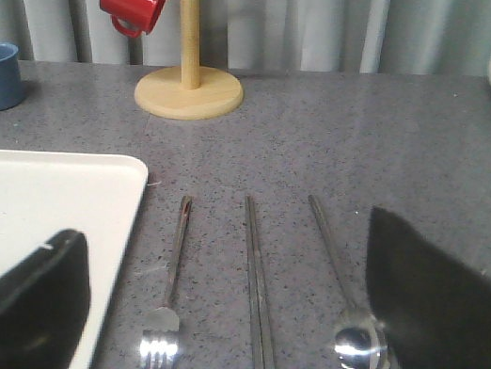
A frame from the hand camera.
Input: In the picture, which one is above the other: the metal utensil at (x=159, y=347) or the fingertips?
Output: The fingertips appear above the metal utensil at (x=159, y=347) in the picture.
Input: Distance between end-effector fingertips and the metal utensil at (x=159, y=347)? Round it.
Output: I estimate 0.23m.
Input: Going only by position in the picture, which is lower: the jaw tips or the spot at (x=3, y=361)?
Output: In the picture, the spot at (x=3, y=361) appears lower than the jaw tips.
